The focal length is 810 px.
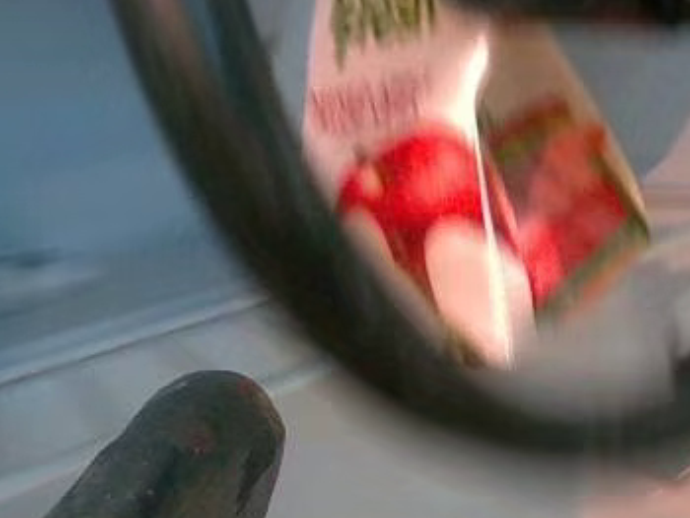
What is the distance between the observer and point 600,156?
15.9 centimetres

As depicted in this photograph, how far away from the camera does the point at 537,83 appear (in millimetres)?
160

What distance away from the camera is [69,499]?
2.77 inches

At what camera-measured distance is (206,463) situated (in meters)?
0.08

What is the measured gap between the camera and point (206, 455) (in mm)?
78

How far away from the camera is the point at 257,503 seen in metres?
0.10

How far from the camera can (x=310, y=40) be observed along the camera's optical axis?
0.18 m

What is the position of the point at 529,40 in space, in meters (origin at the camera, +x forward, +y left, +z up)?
(0.160, -0.037, 0.043)

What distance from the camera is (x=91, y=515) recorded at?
6.8 centimetres

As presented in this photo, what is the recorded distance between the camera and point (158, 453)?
0.07 metres
